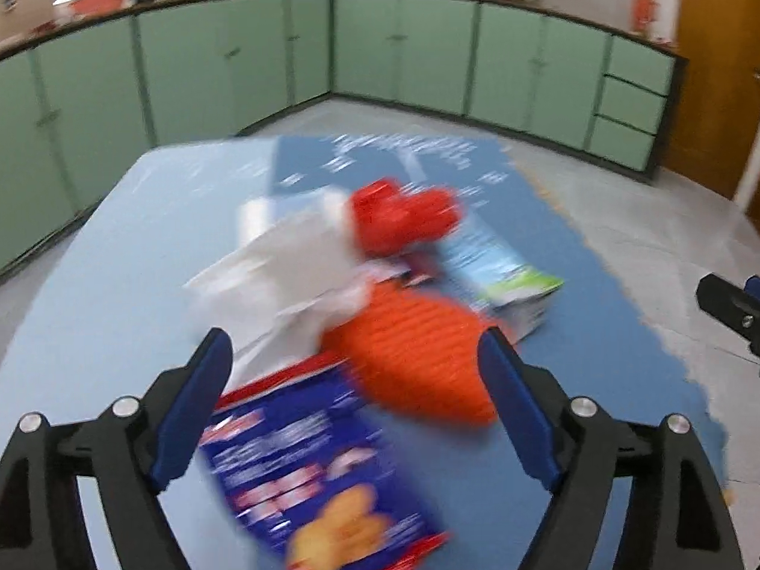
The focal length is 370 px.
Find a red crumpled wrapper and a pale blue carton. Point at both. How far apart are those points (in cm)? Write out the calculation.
Red crumpled wrapper: at (401, 217), depth ≈ 26.6 cm
Pale blue carton: at (497, 271), depth ≈ 26.7 cm
Offset across the image ≈ 8.5 cm
Depth offset = 26.7 - 26.6 = 0.1 cm
Straight-line distance = sqrt(offset across the image^2 + depth offset^2) = sqrt(8.5^2 + 0.1^2) = 8.5 cm
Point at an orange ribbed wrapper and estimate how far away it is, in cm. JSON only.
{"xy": [413, 355], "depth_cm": 18.8}
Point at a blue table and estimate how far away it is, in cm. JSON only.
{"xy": [101, 278], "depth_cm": 27.5}
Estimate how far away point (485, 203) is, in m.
0.382
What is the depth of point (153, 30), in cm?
113.4
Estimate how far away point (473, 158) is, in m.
0.471
